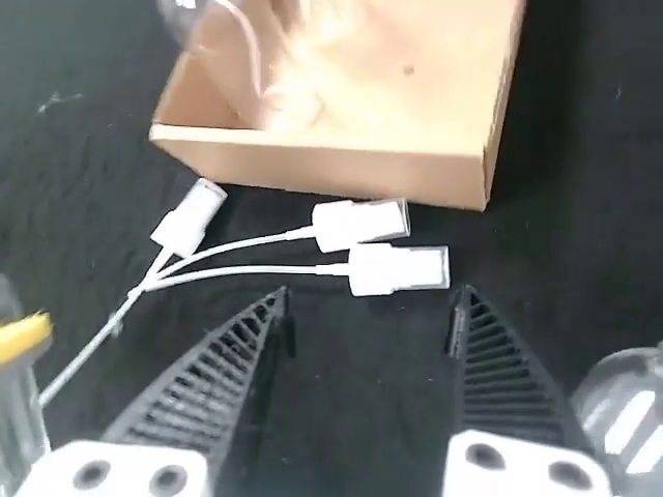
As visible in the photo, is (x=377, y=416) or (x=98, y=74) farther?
(x=98, y=74)

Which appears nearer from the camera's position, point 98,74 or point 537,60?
point 537,60

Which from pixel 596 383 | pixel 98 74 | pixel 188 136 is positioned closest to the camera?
pixel 596 383

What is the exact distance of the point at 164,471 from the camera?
7.7cm

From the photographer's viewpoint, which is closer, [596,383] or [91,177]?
[596,383]

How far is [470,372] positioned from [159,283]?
221 millimetres

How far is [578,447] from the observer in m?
0.08

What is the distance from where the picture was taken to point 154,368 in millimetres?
261

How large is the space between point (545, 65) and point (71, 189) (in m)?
0.31

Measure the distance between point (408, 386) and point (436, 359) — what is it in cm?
1.8

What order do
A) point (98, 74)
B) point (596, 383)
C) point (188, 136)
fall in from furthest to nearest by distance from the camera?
point (98, 74) → point (188, 136) → point (596, 383)

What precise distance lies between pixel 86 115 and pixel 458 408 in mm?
349

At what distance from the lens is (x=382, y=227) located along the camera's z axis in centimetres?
23.9

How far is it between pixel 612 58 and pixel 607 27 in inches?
0.76

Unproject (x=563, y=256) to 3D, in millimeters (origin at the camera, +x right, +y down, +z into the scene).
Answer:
(111, 5, 219)

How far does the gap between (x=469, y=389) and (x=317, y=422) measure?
137 mm

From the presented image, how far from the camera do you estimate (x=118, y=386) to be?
0.27m

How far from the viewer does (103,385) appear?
0.27 metres

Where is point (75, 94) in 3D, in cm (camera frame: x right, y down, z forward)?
(-19.1, -11.4, 35.9)

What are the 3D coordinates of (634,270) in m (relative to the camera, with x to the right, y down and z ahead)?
(0.137, 0.012, 0.209)

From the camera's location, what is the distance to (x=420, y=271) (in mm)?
221

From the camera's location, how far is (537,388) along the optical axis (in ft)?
0.32

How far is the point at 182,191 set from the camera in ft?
0.98
